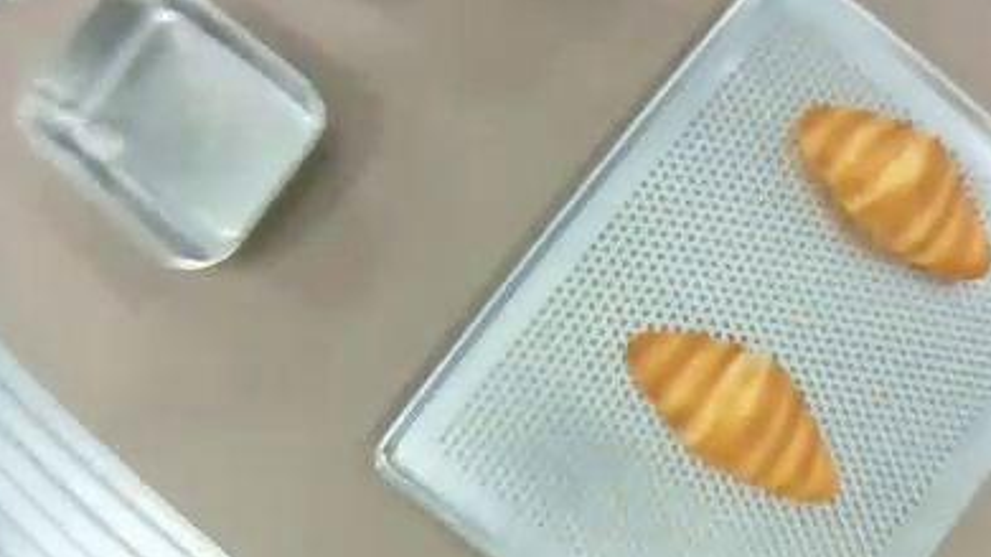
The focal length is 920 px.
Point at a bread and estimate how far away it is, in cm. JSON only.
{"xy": [725, 400], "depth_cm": 49.9}
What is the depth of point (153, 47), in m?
0.512
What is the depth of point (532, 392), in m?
0.537
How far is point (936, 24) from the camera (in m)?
0.554
